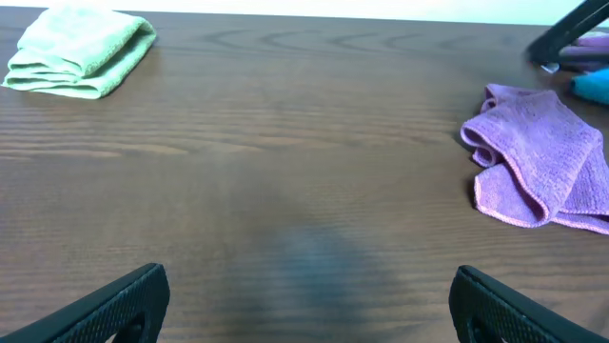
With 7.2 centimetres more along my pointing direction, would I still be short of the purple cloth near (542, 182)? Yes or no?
Yes.

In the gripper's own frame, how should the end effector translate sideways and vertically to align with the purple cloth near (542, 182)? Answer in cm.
Right 21.9 centimetres, down 6.1 centimetres.

